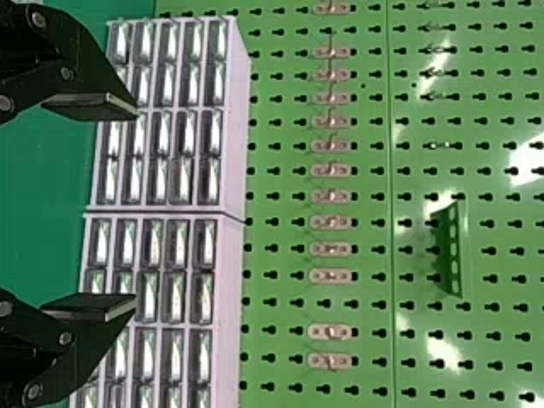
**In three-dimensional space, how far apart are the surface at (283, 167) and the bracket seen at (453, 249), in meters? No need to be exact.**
0.34 m

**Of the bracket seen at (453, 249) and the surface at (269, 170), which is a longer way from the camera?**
The surface at (269, 170)

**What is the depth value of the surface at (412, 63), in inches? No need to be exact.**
28 in

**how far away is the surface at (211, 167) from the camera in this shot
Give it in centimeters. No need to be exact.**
57 cm

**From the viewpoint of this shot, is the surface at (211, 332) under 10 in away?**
No

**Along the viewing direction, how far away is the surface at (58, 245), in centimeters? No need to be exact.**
54 cm

